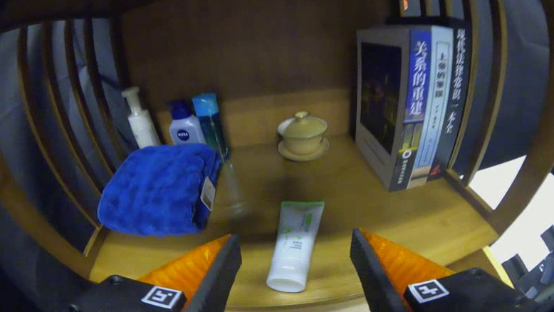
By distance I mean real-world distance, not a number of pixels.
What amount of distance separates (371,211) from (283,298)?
17.4 centimetres

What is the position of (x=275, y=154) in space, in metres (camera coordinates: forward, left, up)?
(0.452, 0.002, 0.004)

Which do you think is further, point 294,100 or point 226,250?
point 294,100

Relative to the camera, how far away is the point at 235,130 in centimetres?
47.6

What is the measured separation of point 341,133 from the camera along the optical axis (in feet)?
1.620

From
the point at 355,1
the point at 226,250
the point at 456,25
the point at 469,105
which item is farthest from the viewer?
the point at 355,1

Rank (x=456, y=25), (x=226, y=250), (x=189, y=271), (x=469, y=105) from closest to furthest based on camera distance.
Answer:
(x=189, y=271) < (x=226, y=250) < (x=456, y=25) < (x=469, y=105)

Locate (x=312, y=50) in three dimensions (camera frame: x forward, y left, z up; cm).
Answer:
(39.1, -6.3, 22.4)

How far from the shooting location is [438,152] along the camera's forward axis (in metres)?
0.276

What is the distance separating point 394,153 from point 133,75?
0.504m

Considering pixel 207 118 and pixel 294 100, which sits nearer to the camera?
pixel 207 118

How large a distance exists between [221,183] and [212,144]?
0.272ft

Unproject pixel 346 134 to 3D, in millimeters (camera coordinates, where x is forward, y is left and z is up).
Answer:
(489, -150, 54)

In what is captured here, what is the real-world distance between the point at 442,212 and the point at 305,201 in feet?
0.655

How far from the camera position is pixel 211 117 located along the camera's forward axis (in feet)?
1.272

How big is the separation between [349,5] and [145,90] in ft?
1.473

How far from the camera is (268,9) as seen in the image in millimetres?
341

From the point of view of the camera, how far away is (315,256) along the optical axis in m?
0.242

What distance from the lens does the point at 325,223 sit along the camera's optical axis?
284 mm

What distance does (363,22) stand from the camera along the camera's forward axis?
13.99 inches

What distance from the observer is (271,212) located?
0.316m

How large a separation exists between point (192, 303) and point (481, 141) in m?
0.346

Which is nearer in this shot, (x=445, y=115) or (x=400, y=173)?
(x=445, y=115)
